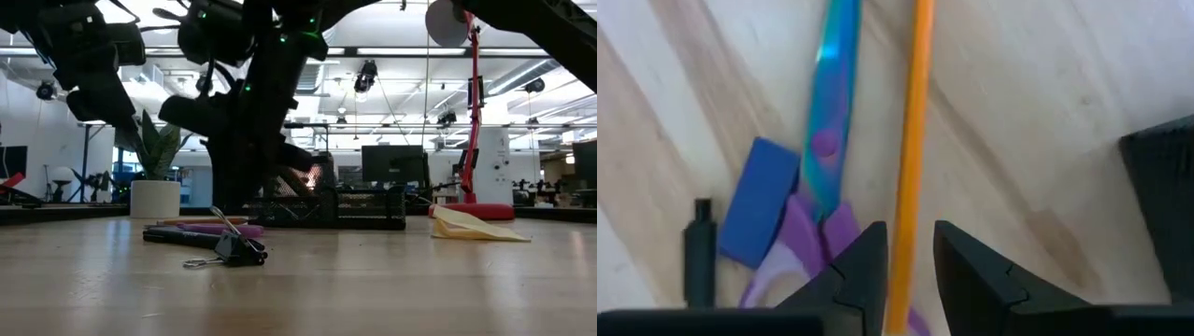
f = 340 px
(1) Does the orange pencil at (910, 163) lie closer than 0.47 inches to the tips of the claw?
Solution: No.
